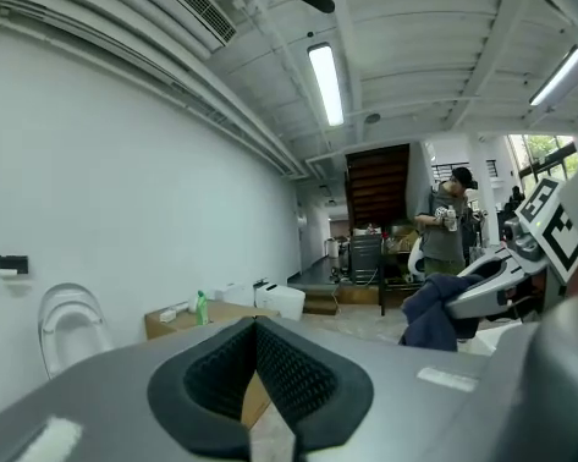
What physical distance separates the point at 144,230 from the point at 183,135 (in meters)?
1.01

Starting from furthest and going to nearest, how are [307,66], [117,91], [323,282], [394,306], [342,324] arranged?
[323,282] → [394,306] → [342,324] → [307,66] → [117,91]

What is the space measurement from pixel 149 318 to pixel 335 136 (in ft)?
11.69

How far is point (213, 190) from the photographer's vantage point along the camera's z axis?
6.049ft

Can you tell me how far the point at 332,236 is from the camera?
5819 mm

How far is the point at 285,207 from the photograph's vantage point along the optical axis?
3873mm

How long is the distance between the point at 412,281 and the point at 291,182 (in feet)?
10.76

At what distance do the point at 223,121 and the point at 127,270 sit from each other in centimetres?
190.5

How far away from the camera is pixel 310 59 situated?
1.15 metres

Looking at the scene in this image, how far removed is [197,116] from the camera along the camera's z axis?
1.63 m

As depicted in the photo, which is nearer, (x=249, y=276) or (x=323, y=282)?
(x=249, y=276)

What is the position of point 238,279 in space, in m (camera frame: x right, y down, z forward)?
(-0.599, 0.595, 2.151)

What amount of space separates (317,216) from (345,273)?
2104 millimetres

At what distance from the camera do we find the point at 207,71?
3.615 ft

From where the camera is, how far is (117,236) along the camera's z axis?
0.89 metres

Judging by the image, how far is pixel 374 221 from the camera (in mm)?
4639

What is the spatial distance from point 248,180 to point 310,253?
3.29 m

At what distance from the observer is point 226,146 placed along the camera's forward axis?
2.12 meters

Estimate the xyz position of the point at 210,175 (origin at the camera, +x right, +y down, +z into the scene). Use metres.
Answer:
(-0.831, -0.606, 1.817)

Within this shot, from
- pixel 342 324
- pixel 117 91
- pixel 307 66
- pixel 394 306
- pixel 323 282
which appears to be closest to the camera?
pixel 117 91

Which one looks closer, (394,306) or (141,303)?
(141,303)

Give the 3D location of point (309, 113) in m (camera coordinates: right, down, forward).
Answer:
(0.336, -1.653, 2.356)

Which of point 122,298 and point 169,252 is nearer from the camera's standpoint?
point 122,298
